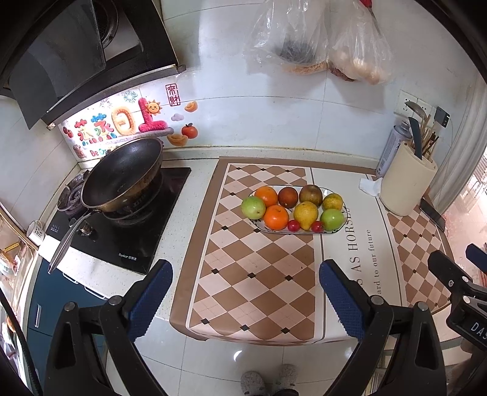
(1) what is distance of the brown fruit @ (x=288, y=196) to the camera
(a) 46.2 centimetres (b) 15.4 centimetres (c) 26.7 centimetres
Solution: (a)
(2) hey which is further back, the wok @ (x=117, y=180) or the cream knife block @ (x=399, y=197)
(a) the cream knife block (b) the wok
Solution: (b)
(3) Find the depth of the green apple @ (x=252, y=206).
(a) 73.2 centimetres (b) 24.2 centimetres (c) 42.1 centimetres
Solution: (c)
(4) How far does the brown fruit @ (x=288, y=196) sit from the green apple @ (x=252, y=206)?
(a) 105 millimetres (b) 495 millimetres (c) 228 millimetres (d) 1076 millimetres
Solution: (a)
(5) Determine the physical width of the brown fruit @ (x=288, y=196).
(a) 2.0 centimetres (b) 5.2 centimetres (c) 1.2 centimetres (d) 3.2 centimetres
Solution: (b)
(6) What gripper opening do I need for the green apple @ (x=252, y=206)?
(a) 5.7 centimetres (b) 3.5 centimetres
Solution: (a)
